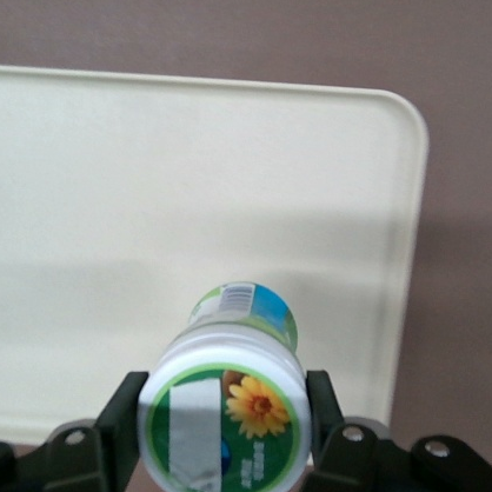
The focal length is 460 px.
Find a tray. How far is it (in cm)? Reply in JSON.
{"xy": [52, 219], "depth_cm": 31.2}
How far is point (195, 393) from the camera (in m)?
0.132
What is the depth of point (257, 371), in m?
0.131
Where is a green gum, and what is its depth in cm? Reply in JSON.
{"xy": [224, 413], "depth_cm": 13.2}
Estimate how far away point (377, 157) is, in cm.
30.0
